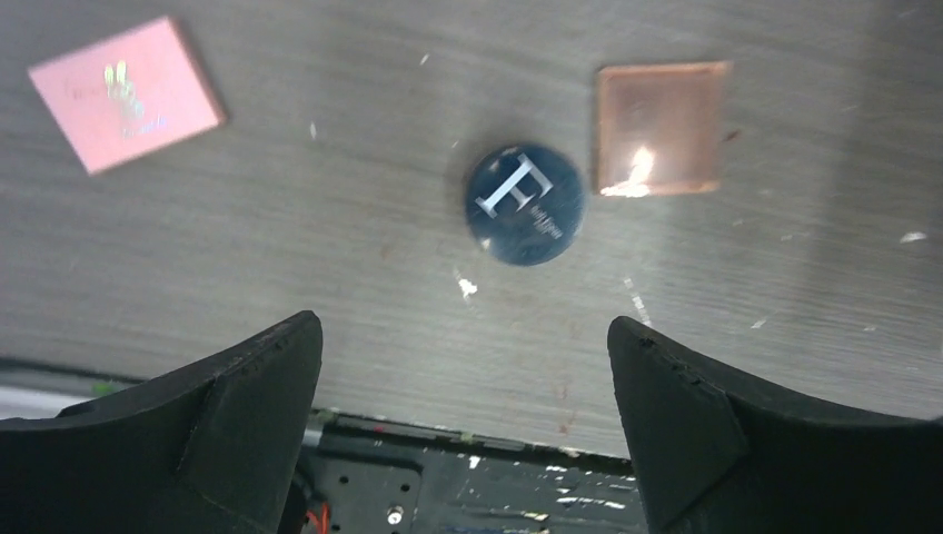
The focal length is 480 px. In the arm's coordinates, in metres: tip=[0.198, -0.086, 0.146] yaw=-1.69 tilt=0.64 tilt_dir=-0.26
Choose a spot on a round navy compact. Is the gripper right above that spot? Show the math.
Round navy compact: pixel (524, 205)
Where the gripper would land: (442, 245)
Error right in the image ≈ 0.040 m
Error up in the image ≈ 0.026 m
Image right, in the arm's axes = (cos(yaw), sin(yaw)) = (cos(-1.69), sin(-1.69)) = (-0.119, -0.993)
Image up, in the arm's axes = (-sin(yaw), cos(yaw)) = (0.993, -0.119)
Move = error right × image right + error up × image up = 0.040 × (-0.119, -0.993) + 0.026 × (0.993, -0.119) = (0.021, -0.043) m
Target = tip + move = (0.198, -0.086) + (0.021, -0.043) = (0.219, -0.129) m
Distance to move = √(0.021² + (-0.043)²) = 0.048 m
Lined up (within 0.02 m)? 0.048 ≥ 0.02, so no
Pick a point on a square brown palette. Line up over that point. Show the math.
Square brown palette: pixel (658, 128)
Where the gripper would land: (442, 245)
Error right in the image ≈ 0.117 m
Error up in the image ≈ 0.066 m
Image right, in the arm's axes = (cos(yaw), sin(yaw)) = (cos(-1.69), sin(-1.69)) = (-0.119, -0.993)
Image up, in the arm's axes = (-sin(yaw), cos(yaw)) = (0.993, -0.119)
Move = error right × image right + error up × image up = 0.117 × (-0.119, -0.993) + 0.066 × (0.993, -0.119) = (0.052, -0.124) m
Target = tip + move = (0.198, -0.086) + (0.052, -0.124) = (0.250, -0.210) m
Distance to move = √(0.052² + (-0.124)²) = 0.134 m
Lined up before the move (within 0.02 m)? 0.134 ≥ 0.02, so no
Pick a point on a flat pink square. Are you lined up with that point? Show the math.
Flat pink square: pixel (125, 96)
Where the gripper would land: (442, 245)
Error right in the image ≈ -0.156 m
Error up in the image ≈ 0.079 m
Image right, in the arm's axes = (cos(yaw), sin(yaw)) = (cos(-1.69), sin(-1.69)) = (-0.119, -0.993)
Image up, in the arm's axes = (-sin(yaw), cos(yaw)) = (0.993, -0.119)
Move = error right × image right + error up × image up = -0.156 × (-0.119, -0.993) + 0.079 × (0.993, -0.119) = (0.097, 0.146) m
Target = tip + move = (0.198, -0.086) + (0.097, 0.146) = (0.295, 0.060) m
Distance to move = √(0.097² + 0.146²) = 0.175 m
Lined up (within 0.02 m)? 0.175 ≥ 0.02, so no
